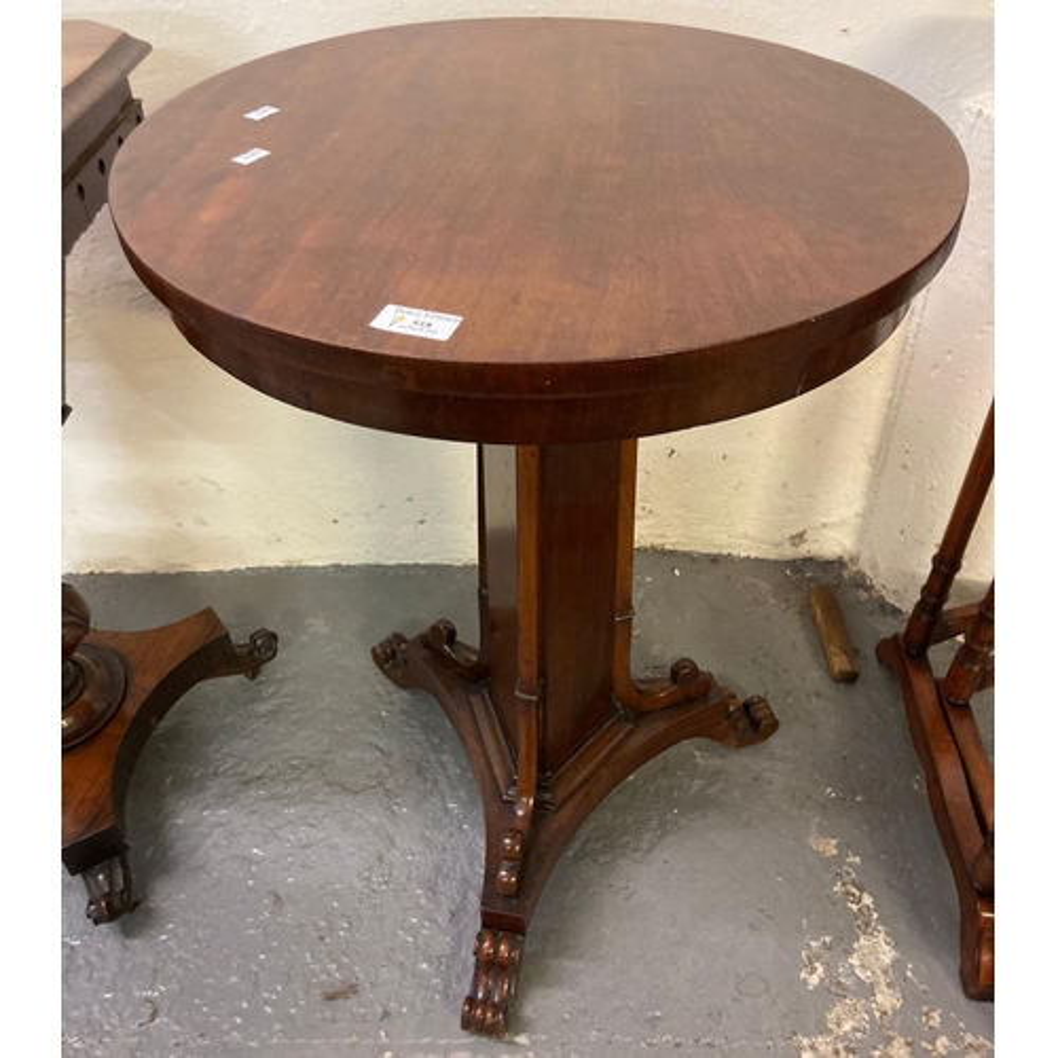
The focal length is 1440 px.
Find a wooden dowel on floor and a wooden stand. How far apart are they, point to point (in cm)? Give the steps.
Wooden dowel on floor: pixel (832, 635), depth ≈ 177.3 cm
Wooden stand: pixel (959, 722), depth ≈ 158.5 cm
Offset in the image plane ≈ 12.9 cm
Depth offset = 177.3 − 158.5 = 18.8 cm
Distance = √(offset in the image plane² + depth offset²) = √(12.9² + 18.8²) = 22.8 cm
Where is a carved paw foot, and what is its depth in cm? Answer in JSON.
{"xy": [494, 982], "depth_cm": 139.8}
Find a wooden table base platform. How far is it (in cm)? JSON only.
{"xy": [555, 684], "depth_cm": 147.4}
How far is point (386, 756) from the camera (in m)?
1.653
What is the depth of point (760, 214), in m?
1.110
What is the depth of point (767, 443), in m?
1.804
